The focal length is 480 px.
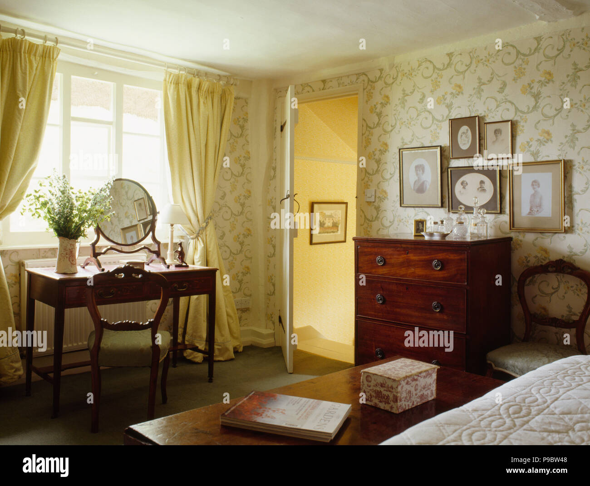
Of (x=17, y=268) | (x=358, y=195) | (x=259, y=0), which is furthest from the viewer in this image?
(x=358, y=195)

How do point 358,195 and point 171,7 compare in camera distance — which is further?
point 358,195

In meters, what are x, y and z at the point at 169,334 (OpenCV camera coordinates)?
(-0.82, 0.60, 3.12)

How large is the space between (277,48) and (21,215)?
2297 millimetres

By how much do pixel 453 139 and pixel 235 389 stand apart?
243 centimetres

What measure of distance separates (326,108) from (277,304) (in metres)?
2.15

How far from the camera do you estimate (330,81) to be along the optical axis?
4.31 metres

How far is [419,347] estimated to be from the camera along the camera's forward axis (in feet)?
9.77

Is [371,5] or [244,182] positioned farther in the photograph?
[244,182]

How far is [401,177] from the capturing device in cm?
385

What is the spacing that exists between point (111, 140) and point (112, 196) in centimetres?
49

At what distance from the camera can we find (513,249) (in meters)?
3.27

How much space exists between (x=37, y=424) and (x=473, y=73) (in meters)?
3.64

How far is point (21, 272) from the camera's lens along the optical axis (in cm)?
339

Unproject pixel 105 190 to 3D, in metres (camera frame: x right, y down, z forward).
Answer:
(-1.34, -0.37, 3.40)

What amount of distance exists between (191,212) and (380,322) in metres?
1.97

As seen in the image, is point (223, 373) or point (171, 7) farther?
point (223, 373)

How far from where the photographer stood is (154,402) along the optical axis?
2826mm

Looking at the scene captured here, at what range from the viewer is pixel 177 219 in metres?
3.80

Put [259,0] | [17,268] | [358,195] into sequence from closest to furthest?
1. [259,0]
2. [17,268]
3. [358,195]

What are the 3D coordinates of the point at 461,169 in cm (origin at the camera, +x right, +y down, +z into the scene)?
(122, -53, 351)

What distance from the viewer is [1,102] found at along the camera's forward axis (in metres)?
3.19

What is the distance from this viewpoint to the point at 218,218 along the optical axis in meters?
4.56
